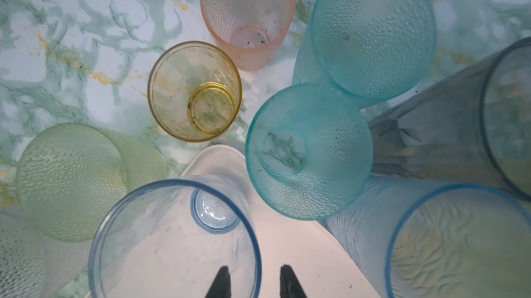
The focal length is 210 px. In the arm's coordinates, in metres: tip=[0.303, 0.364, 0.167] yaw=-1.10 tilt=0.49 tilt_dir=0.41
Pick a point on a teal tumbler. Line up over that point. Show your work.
Teal tumbler: pixel (296, 175)
Going straight down, the gripper lands at: (251, 265)
Gap right in the image ≈ 0.053 m
Gap up in the image ≈ 0.032 m
Image right, in the arm's axes = (cos(yaw), sin(yaw)) = (cos(-1.10), sin(-1.10)) = (0.454, -0.891)
Image up, in the arm's axes = (-sin(yaw), cos(yaw)) = (0.891, 0.454)
Move = gap right · image right + gap up · image up = 0.053 · (0.454, -0.891) + 0.032 · (0.891, 0.454) = (0.053, -0.033) m
New position = tip + move = (0.303, 0.364) + (0.053, -0.033) = (0.356, 0.331) m
Length of the move = √(0.053² + (-0.033)²) = 0.062 m
Lined up before the move (within 0.02 m)? 0.062 ≥ 0.02, so no
